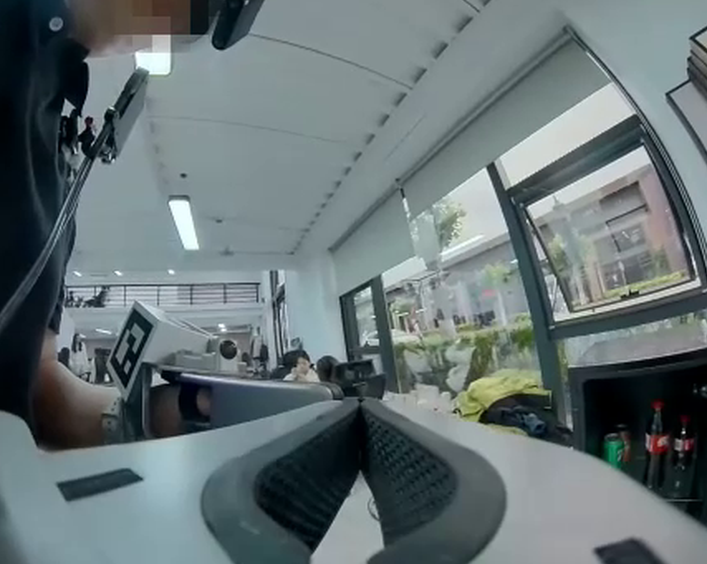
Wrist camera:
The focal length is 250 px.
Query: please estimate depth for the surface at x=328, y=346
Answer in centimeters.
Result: The depth is 345.6 centimeters.
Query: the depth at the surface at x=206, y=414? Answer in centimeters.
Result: The depth is 15.2 centimeters.
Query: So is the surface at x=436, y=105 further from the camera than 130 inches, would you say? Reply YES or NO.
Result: NO
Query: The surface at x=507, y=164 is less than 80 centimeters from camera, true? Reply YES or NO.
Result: NO
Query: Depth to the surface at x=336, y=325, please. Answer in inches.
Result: 139.6 inches.
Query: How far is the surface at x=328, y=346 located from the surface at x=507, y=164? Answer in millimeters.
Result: Approximately 2989 millimeters.
